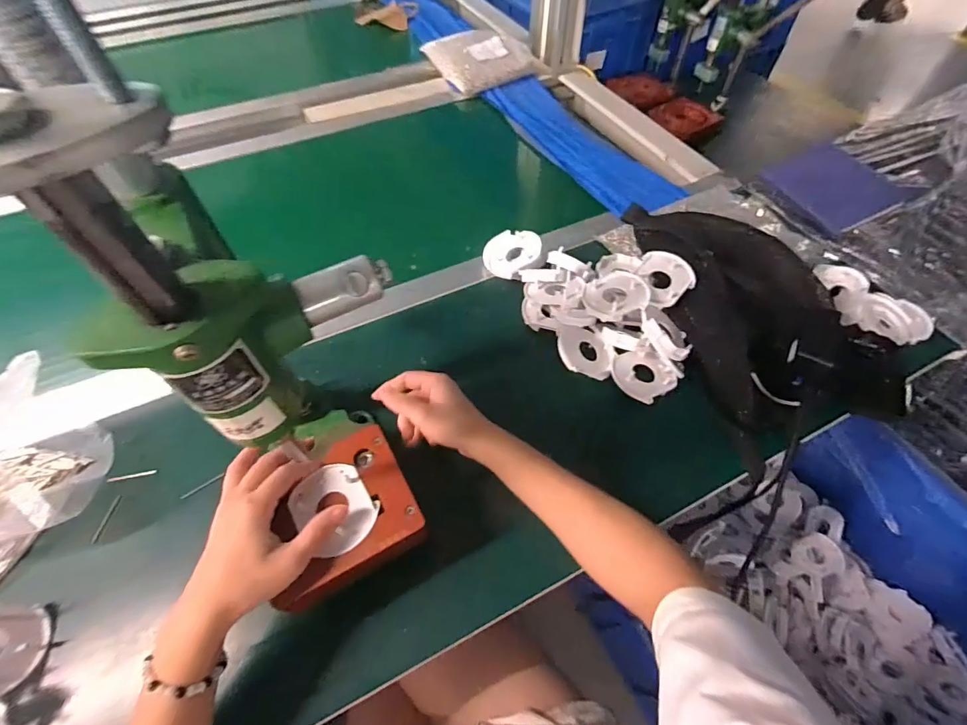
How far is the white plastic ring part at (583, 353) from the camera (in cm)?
48.7
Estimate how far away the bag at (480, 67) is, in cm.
89.4
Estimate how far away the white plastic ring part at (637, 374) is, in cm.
47.7
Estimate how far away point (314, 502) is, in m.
0.34
